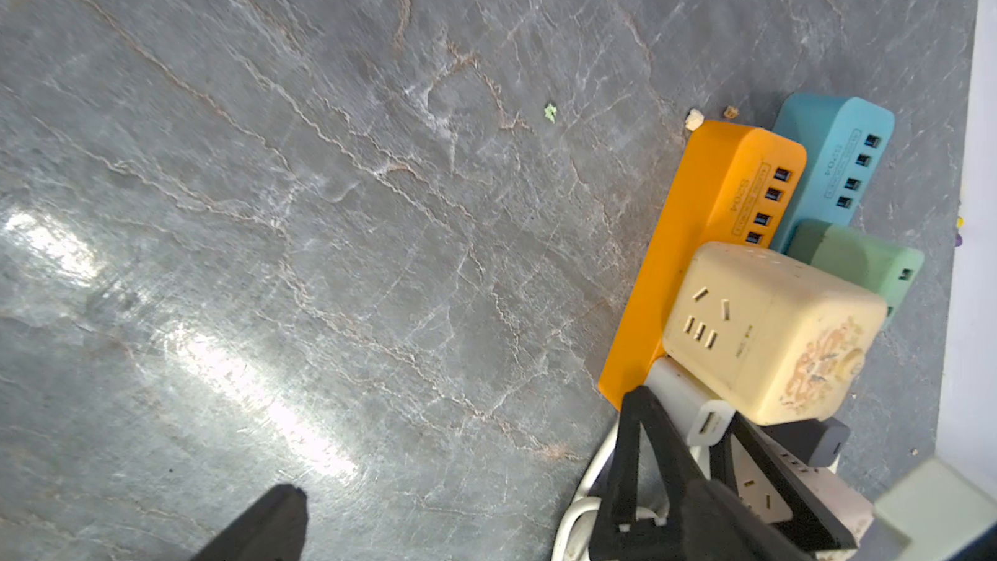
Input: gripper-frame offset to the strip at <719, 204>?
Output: Right: 112 mm, up: 24 mm, forward: 128 mm.
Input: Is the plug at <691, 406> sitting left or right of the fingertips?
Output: Right.
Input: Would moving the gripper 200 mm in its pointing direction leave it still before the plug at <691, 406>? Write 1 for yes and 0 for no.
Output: 0
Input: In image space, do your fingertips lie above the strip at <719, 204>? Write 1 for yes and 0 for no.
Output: 0.
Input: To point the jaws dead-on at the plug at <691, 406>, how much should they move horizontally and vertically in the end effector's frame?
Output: Right: 98 mm, down: 55 mm.
